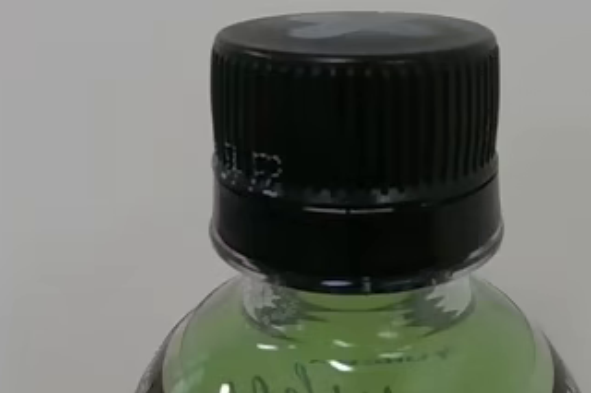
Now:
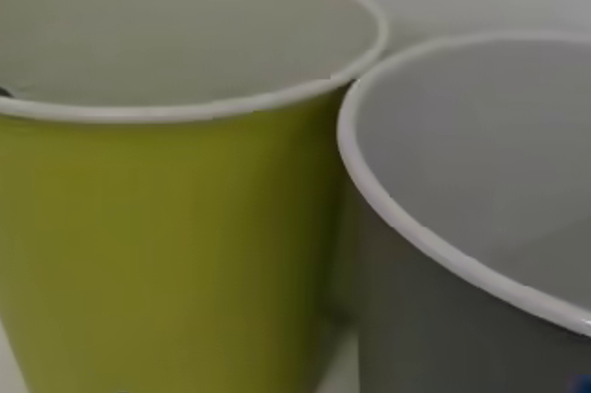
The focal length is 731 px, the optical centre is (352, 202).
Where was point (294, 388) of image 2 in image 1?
out of view
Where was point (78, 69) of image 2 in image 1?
out of view
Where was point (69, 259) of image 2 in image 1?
out of view
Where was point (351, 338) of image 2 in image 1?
out of view
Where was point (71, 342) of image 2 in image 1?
out of view
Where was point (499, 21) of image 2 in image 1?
out of view
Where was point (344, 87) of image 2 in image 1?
out of view
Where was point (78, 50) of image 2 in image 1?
out of view
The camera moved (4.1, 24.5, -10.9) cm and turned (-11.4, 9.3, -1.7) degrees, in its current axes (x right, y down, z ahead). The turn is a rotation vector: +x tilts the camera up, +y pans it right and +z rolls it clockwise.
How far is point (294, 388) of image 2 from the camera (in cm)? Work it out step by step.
In image 1: out of view, so can't triangulate
Estimated depth ~ 38.3 cm
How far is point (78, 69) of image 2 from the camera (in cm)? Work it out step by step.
In image 1: out of view, so can't triangulate
Estimated depth ~ 38.2 cm
